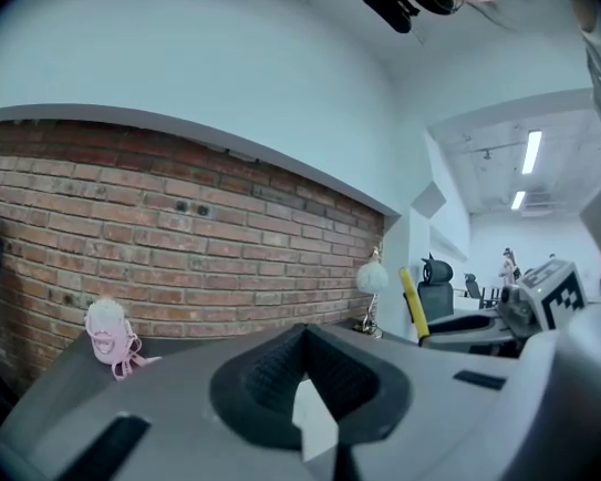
What depth would a depth sensor at the camera report for the yellow knife near (412,305)? [meters] Format: JSON Answer: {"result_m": 0.166}
Report the depth value at pixel (213,296). [meters] Format: JSON Answer: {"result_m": 0.523}
What's the distance to pixel (387,368) from the camera position? [meters] Format: JSON Answer: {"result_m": 0.049}
What's nearer the camera in this picture, pixel (387,262) or pixel (312,310)? Format: JSON Answer: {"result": "pixel (312,310)"}
